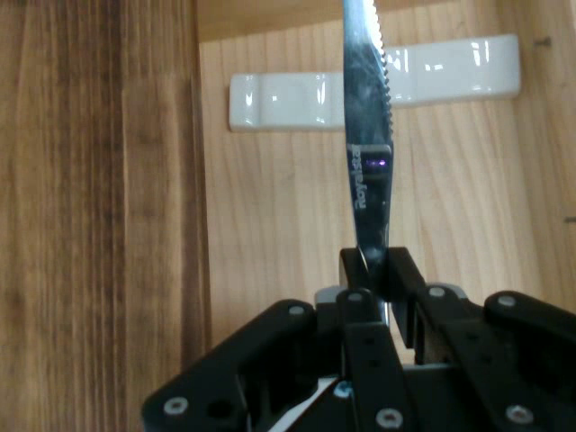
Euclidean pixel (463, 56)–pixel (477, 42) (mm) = 14
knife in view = Yes.
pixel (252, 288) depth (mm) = 438
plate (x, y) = Not in frame.
